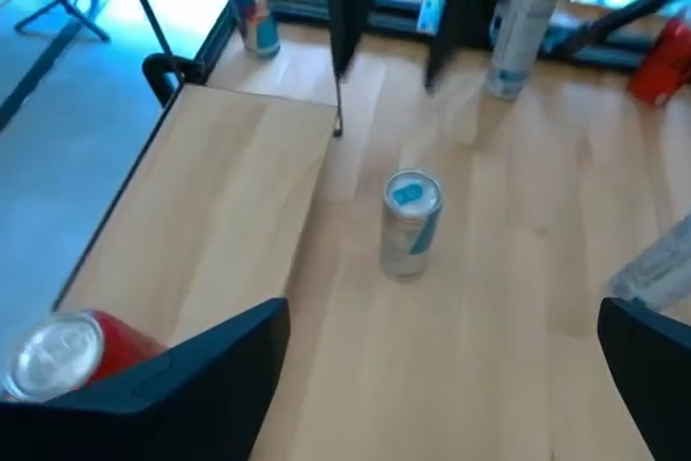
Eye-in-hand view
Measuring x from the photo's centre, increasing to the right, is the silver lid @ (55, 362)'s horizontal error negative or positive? negative
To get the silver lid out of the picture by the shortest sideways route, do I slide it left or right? left
